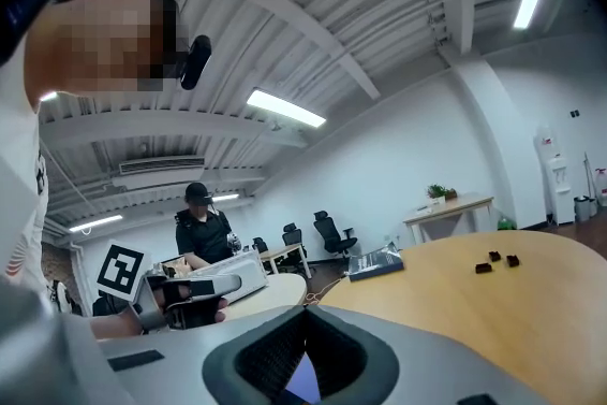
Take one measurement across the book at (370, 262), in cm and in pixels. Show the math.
Actual size ≈ 25.2 cm
Opposite edges: (348, 268), (399, 255)
Apparent size = √((399 − 348)² + (268 − 255)²) = 53 px
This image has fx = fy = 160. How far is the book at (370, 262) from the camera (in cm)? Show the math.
Depth = focal length × actual size / apparent size = 160 × 25.2 / 53 = 76.1 cm
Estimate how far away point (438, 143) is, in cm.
191.5
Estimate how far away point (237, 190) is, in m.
5.229
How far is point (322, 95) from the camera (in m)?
2.315
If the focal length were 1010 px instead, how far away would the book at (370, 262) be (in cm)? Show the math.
Depth = focal length × actual size / apparent size = 1010 × 25.2 / 53 = 480.2 cm
